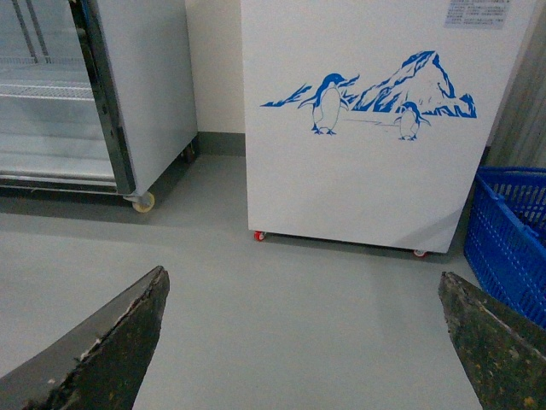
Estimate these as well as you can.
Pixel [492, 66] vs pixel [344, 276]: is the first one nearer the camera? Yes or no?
yes

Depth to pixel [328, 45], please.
65.2 cm

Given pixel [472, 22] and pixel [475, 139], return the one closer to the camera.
pixel [472, 22]

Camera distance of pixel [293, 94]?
70.0 cm

